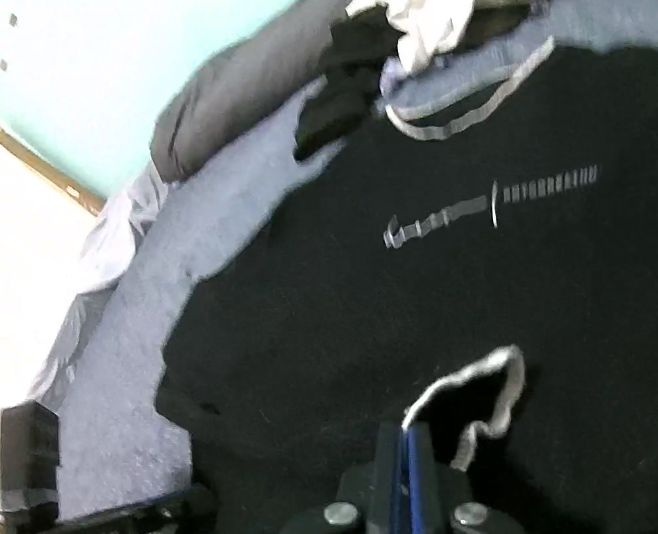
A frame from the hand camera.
- how far the surface at (67,347) from the surface at (541,92)
No need to be exact.
- 114 cm.
- how far the surface at (555,99) from the surface at (526,94)
No need to be exact.
- 3 cm.
- how far the surface at (185,71) from the surface at (655,266)
No need to be exact.
- 130 cm.
